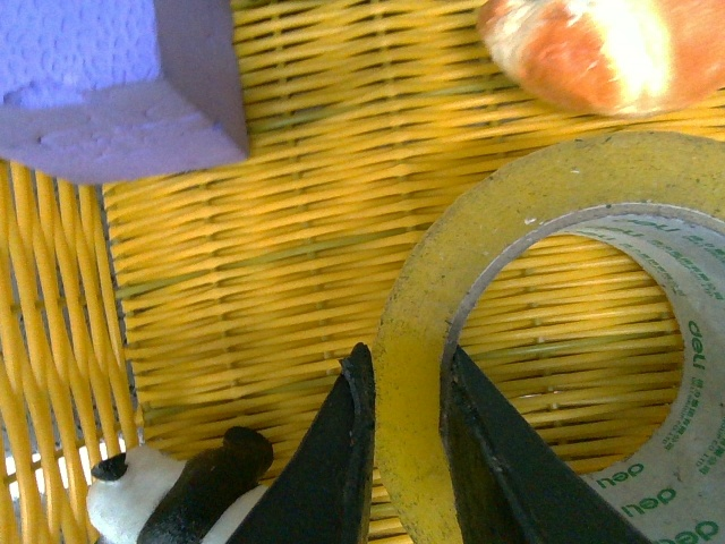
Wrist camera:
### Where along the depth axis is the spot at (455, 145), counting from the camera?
The camera is 149 mm from the spot at (455, 145).

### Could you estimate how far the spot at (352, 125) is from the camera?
It's about 151 mm away.

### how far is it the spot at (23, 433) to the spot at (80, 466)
That's roughly 19 mm.

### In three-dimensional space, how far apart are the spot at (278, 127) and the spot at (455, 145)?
Somewhere around 60 mm.

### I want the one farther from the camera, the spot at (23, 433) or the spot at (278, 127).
It's the spot at (278, 127).

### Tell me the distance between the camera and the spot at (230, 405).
The spot at (230, 405) sits about 151 mm away.

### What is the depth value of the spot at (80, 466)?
135 mm, roughly.

